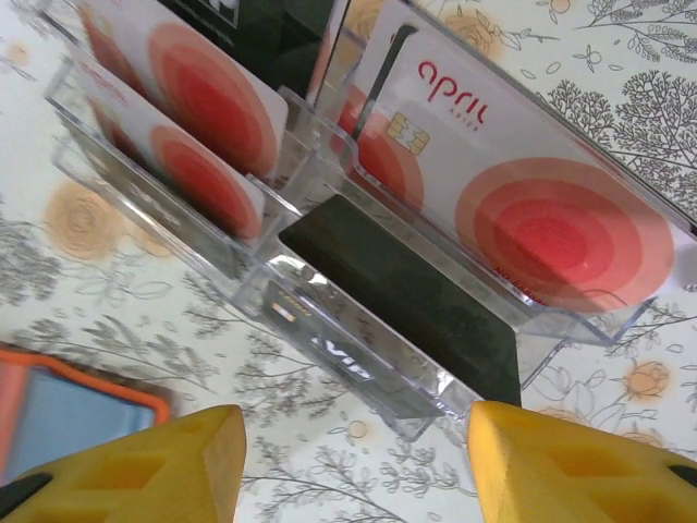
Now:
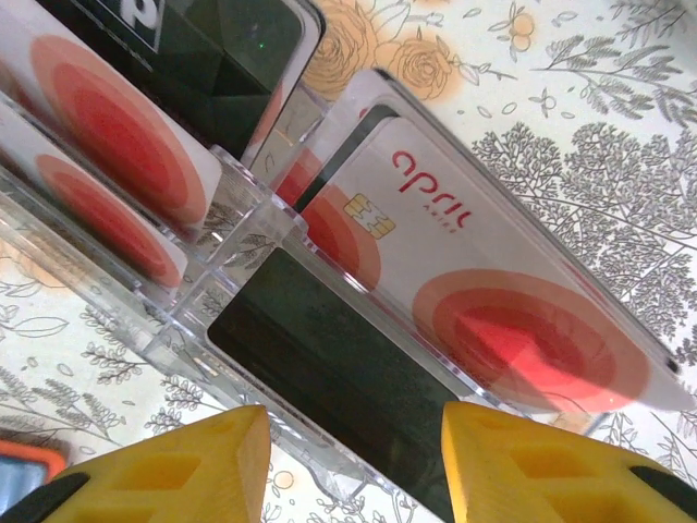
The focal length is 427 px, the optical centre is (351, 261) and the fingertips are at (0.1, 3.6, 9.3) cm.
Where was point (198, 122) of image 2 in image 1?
[269, 79]
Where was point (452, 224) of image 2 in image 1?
[474, 122]
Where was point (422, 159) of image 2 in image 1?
[441, 64]
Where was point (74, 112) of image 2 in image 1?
[177, 91]
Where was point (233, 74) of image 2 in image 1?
[292, 30]
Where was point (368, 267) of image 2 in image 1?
[413, 188]
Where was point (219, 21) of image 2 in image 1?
out of view
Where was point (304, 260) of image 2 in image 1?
[359, 197]
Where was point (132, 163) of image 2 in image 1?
[220, 126]
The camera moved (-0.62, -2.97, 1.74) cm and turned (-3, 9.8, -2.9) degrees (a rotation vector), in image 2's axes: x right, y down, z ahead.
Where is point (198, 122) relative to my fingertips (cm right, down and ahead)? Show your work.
Match in image 1: (269, 79)
Lens distortion: small
With the camera's turn undone = (269, 79) rotated by (3, -9.8, 2.9) degrees = (198, 36)
Shift in y = 36 - 122 = -86 px
Pixels from centre = 36 - 261 = -225 px
Depth = (focal length * move down - pixels from centre * move ahead) / shift = (427 * (-2.97) - (-225) * 1.74) / (-86) = (-1268.19 - (-391.5)) / (-86) = -876.69 / (-86) = 10.2 cm
Right of the camera = (x - centre x) * depth / focal length = (198 - 351) * 10.2 / 427 = -3.7 cm
Down from the camera = (y - centre y) * depth / focal length = (122 - 261) * 10.2 / 427 = -3.3 cm
From the fingertips = (right, down, depth) - fingertips = (-3.7, -3.3, 10.2) - (0.1, 3.6, 9.3) = (-3.8, -6.9, 0.9) cm
Between the fingers? no
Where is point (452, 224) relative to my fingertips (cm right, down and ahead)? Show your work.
Match in image 1: (474, 122)
Lens distortion: small
With the camera's turn undone = (474, 122) rotated by (3, -9.8, 2.9) degrees = (407, 107)
Shift in y = 107 - 224 = -117 px
Pixels from centre = 107 - 261 = -154 px
Depth = (focal length * move down - pixels from centre * move ahead) / shift = (427 * (-2.97) - (-154) * 1.74) / (-117) = (-1268.19 - (-267.96)) / (-117) = -1000.23 / (-117) = 8.5 cm
Right of the camera = (x - centre x) * depth / focal length = (452 - 351) * 8.5 / 427 = 2.0 cm
Down from the camera = (y - centre y) * depth / focal length = (224 - 261) * 8.5 / 427 = -0.7 cm
From the fingertips = (right, down, depth) - fingertips = (2.0, -0.7, 8.5) - (0.1, 3.6, 9.3) = (1.9, -4.3, -0.8) cm
Between the fingers? no
